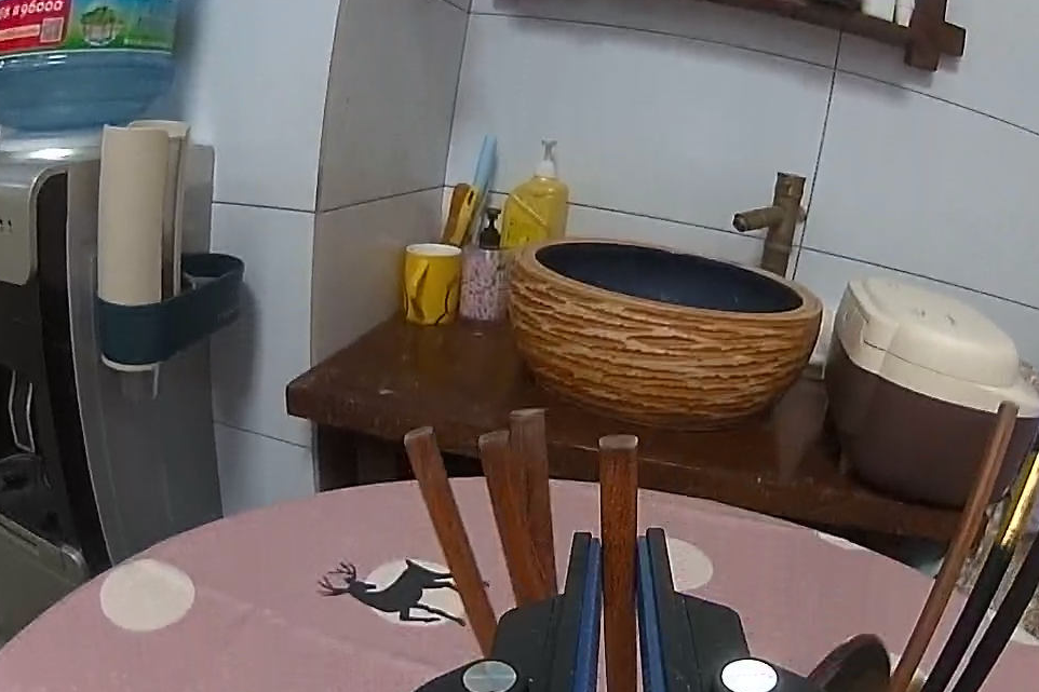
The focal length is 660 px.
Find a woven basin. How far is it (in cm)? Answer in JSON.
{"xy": [668, 335], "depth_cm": 63.9}
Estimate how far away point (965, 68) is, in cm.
88.0
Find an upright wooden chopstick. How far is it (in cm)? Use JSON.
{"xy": [618, 491], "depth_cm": 12.1}
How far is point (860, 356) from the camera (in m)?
0.630
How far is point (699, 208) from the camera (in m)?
1.014
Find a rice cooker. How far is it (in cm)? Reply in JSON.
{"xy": [927, 350], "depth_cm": 57.1}
